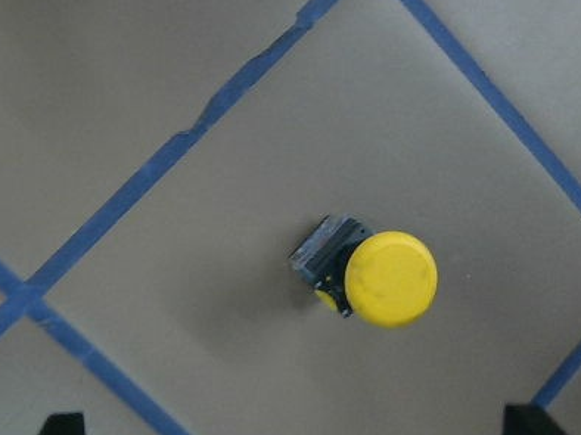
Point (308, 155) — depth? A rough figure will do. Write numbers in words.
thirty-four centimetres
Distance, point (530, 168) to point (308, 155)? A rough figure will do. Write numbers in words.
thirteen centimetres
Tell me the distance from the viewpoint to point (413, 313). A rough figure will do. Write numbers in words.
twenty-eight centimetres
